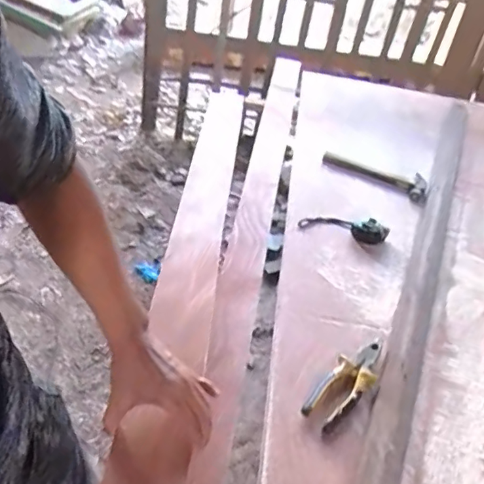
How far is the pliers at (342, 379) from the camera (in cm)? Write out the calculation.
Opposite edges: (377, 337), (306, 417)
True span across the line of sight ~ 16.1 cm
Apparent span = sqrt((377 - 306)**2 + (417 - 337)**2) = 107 px
Focal length ~ 500 px
Distance from the camera = focal length * true span / apparent span = 500 * 16.1 / 107 = 75.2 cm
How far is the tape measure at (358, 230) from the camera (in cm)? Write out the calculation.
Opposite edges: (298, 227), (390, 229)
True span across the line of sight ~ 19.4 cm
Apparent span = sqrt((390 - 298)**2 + (229 - 227)**2) = 92 px
Distance from the camera = focal length * true span / apparent span = 500 * 19.4 / 92 = 105.4 cm
